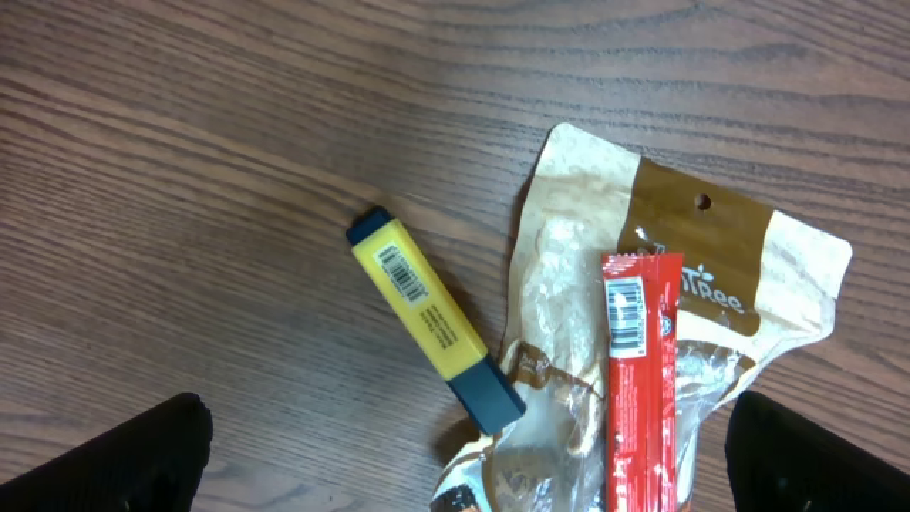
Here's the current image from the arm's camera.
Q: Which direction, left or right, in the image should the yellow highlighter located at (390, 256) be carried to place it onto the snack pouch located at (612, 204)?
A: right
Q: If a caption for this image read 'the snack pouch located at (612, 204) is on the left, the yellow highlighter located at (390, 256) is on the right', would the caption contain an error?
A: yes
